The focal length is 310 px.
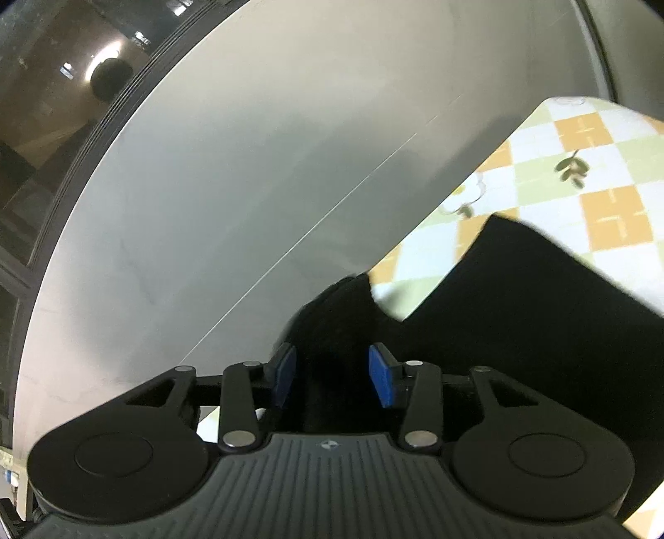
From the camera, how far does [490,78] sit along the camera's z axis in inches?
14.79

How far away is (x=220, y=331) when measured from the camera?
0.470 m

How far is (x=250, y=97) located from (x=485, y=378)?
0.360 metres

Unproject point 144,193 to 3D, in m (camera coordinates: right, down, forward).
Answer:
(-0.230, -0.107, 0.324)

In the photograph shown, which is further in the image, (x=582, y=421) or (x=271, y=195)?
(x=271, y=195)

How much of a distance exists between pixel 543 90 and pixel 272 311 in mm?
645

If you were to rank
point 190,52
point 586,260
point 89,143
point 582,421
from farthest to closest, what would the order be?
point 89,143, point 190,52, point 586,260, point 582,421

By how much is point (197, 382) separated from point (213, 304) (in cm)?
37.8

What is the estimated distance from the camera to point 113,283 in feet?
1.203

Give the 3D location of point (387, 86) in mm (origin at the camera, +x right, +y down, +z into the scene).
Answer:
(73, -254, 349)

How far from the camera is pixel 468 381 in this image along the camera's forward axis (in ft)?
0.275

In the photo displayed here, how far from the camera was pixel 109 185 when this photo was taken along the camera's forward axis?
301 mm

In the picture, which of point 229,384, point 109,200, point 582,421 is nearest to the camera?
point 582,421

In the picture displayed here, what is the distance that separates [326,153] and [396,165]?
107 mm

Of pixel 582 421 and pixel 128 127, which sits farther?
pixel 128 127

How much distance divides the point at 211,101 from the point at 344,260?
295mm

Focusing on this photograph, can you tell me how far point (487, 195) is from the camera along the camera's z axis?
0.251 meters

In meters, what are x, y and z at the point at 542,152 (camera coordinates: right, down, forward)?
(0.198, -0.120, 0.227)

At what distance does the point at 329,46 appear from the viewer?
299mm

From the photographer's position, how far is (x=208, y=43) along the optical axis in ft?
0.838

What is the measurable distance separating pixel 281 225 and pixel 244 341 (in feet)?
0.678

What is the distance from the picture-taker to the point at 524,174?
0.231 meters

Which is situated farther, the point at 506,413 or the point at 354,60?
the point at 354,60
